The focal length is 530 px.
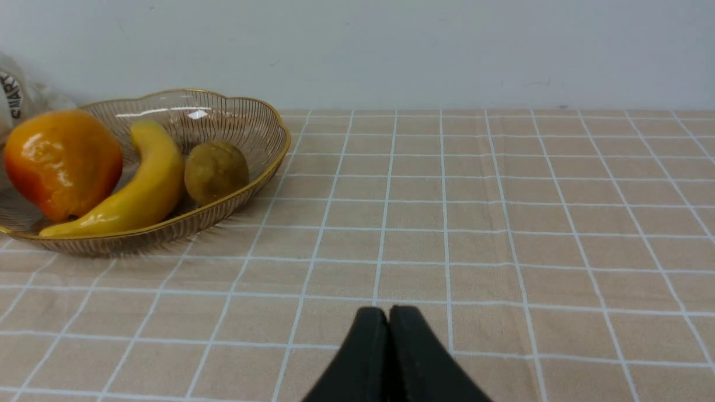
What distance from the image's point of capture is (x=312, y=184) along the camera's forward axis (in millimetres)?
455

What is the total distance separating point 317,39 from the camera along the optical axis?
0.56 m

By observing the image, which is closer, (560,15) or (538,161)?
(538,161)

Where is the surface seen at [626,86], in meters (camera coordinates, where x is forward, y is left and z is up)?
(0.552, -0.282, 0.120)

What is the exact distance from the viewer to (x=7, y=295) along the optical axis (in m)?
0.35

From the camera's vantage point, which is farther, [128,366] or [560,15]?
[560,15]

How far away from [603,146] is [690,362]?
25.5 centimetres

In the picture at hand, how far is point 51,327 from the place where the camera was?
0.33 metres

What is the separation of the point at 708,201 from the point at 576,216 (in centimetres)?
11.4

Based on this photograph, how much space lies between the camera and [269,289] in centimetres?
35.0

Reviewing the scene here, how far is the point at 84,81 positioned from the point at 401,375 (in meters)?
0.63

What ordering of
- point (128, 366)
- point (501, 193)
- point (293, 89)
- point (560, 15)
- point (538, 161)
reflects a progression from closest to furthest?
point (128, 366), point (501, 193), point (538, 161), point (560, 15), point (293, 89)

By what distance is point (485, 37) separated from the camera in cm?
53.6

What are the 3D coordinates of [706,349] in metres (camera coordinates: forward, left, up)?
(0.299, -0.200, -0.086)

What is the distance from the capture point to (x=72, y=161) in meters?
0.39

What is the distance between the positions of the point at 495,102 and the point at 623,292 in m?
0.29

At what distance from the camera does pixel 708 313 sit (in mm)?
321

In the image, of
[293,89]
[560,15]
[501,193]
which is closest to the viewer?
[501,193]

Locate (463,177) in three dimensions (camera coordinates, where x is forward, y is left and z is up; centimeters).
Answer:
(46.1, -9.2, 2.1)

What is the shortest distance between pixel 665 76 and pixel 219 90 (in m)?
0.48

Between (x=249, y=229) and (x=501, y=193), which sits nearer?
(x=249, y=229)

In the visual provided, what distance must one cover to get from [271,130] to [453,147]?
6.74 inches

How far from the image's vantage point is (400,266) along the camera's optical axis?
36.5 centimetres
